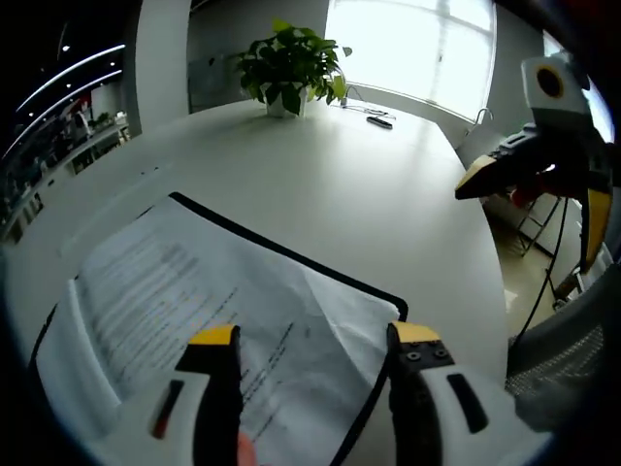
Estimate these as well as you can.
I'd like the distance from the camera to pixel (470, 308). Answer: 5.7 inches
I'd like the distance from the camera to pixel (394, 175). Answer: 12.9 inches
I'd like the distance from the camera to pixel (282, 147). Answer: 14.9 inches
